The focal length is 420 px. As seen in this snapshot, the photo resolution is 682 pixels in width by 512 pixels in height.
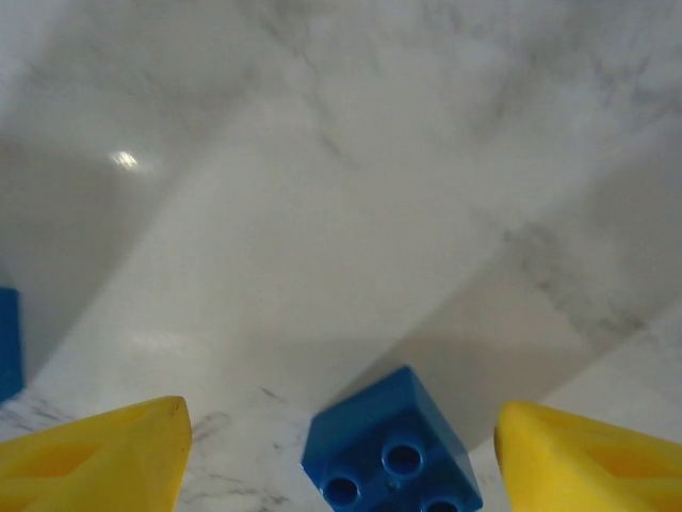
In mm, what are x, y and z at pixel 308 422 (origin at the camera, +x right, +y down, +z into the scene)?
(-9, 45, 116)

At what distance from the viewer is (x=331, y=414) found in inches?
4.35

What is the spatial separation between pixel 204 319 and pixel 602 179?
105 mm

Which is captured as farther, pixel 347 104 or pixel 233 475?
pixel 233 475

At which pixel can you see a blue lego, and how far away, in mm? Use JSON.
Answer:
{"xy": [392, 454], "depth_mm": 92}

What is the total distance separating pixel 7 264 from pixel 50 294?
1.4cm

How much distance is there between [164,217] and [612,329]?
117 mm

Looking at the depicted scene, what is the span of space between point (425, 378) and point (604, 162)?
0.068 meters

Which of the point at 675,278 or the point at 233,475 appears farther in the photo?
the point at 233,475

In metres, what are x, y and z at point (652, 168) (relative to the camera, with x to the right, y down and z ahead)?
(0.072, -0.021, 0.096)

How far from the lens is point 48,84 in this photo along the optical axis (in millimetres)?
103

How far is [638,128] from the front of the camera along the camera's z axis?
94 mm

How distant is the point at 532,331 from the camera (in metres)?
0.106

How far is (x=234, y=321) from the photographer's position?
0.368 ft

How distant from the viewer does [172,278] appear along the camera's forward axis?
11.1 cm

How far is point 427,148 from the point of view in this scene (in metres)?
0.099

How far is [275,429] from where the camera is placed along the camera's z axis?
0.386 ft
